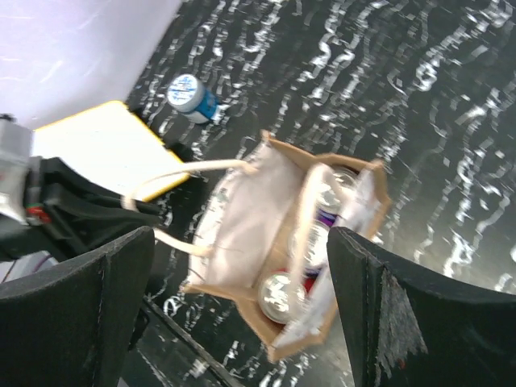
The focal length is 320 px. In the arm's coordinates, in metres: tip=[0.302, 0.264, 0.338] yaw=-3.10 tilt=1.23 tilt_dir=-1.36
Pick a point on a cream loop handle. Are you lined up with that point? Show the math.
Cream loop handle: at (215, 164)
Where the gripper would land if lowered vertically: (304, 256)
Offset right in the picture ≈ -0.106 m
Offset up in the picture ≈ 0.108 m
Picture right, in the arm's axes = (cos(yaw), sin(yaw)) = (cos(-3.10), sin(-3.10)) = (-0.999, -0.042)
Picture up, in the arm's axes = (-sin(yaw), cos(yaw)) = (0.042, -0.999)
Move = offset right * picture right + offset up * picture up = -0.106 * (-0.999, -0.042) + 0.108 * (0.042, -0.999) = (0.110, -0.103) m
Goal = tip + move = (0.302, 0.264) + (0.110, -0.103) = (0.412, 0.161) m
Length of the move = sqrt(0.110^2 + (-0.103)^2) = 0.151 m
Lined up (within 0.02 m)? 0.151 >= 0.02, so no
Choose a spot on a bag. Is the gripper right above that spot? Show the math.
Bag: at (264, 199)
Where the gripper would land if lowered vertically: (304, 256)
Offset right in the picture ≈ -0.097 m
Offset up in the picture ≈ 0.098 m
Picture right, in the arm's axes = (cos(yaw), sin(yaw)) = (cos(-3.10), sin(-3.10)) = (-0.999, -0.042)
Picture up, in the arm's axes = (-sin(yaw), cos(yaw)) = (0.042, -0.999)
Move = offset right * picture right + offset up * picture up = -0.097 * (-0.999, -0.042) + 0.098 * (0.042, -0.999) = (0.101, -0.094) m
Goal = tip + move = (0.302, 0.264) + (0.101, -0.094) = (0.403, 0.170) m
Length of the move = sqrt(0.101^2 + (-0.094)^2) = 0.138 m
Lined up (within 0.02 m)? 0.138 >= 0.02, so no
